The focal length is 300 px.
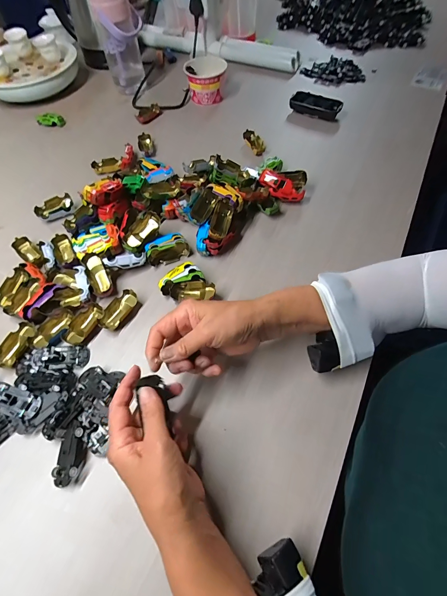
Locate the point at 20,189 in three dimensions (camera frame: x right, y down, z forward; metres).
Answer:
(-0.383, -0.205, 0.565)

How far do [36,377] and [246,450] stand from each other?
26.8 cm

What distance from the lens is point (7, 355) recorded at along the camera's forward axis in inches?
15.90

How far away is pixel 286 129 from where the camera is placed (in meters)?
0.658

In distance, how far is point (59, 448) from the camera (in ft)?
1.122

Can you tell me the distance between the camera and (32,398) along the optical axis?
356 mm

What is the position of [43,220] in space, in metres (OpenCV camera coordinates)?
(-0.316, -0.137, 0.529)

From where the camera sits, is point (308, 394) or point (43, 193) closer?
point (308, 394)

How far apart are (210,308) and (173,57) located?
821mm

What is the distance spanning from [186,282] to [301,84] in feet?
1.898

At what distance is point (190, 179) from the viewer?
0.548 meters

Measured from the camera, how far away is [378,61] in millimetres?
649

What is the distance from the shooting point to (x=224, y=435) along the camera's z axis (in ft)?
1.139

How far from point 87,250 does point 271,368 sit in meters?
0.327

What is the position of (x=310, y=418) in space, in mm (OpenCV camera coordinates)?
(102, 140, 351)

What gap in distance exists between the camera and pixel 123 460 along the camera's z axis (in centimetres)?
26.5

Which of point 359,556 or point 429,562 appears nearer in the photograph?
point 429,562

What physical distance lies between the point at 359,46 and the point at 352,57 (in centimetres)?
3.9

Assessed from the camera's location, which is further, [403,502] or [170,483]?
[170,483]

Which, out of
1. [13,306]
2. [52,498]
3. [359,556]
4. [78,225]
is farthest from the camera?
[78,225]

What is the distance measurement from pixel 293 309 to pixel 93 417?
0.853ft

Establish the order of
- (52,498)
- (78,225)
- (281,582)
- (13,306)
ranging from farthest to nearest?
1. (78,225)
2. (13,306)
3. (52,498)
4. (281,582)

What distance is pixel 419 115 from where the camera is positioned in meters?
0.616
